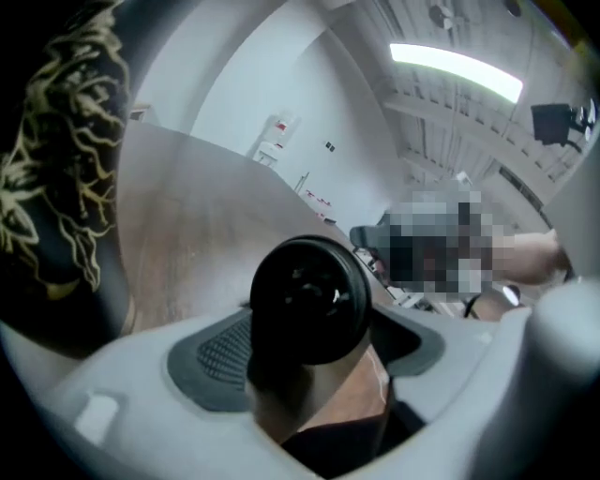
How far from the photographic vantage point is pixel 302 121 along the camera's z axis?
60.75 inches

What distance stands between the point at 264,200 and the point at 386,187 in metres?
4.202

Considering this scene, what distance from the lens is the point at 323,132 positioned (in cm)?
178.7

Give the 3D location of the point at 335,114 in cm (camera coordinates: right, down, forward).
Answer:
(44.0, -176.5, 163.5)

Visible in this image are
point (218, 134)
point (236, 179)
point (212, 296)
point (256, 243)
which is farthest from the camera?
point (218, 134)

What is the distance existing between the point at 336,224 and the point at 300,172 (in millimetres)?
1811

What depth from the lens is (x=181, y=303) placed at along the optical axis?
0.246ft

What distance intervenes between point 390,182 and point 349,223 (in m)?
1.658

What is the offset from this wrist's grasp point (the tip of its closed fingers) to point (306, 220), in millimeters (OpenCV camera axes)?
(-4, -96, 264)

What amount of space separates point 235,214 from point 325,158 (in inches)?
91.85

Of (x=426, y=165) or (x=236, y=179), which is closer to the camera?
(x=236, y=179)

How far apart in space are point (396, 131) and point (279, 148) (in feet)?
8.646

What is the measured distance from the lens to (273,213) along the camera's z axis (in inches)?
11.46

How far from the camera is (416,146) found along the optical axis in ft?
7.867

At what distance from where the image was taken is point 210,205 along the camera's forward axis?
181mm

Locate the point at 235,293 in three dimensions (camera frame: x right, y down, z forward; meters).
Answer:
(-0.060, 0.050, 0.111)

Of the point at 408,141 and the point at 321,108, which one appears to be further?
the point at 408,141

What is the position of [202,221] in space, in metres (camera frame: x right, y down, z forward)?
(-0.124, -0.018, 0.149)

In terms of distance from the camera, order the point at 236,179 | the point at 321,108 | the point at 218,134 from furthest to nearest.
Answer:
1. the point at 321,108
2. the point at 218,134
3. the point at 236,179

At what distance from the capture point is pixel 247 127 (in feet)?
4.279

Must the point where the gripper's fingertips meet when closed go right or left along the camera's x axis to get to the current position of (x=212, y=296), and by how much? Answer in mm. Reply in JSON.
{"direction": "left", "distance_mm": 82}

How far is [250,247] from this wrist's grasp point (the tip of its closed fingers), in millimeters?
106

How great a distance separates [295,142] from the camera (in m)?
1.730

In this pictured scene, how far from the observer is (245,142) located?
4.609ft

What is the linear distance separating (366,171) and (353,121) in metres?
1.135

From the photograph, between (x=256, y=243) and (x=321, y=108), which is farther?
(x=321, y=108)
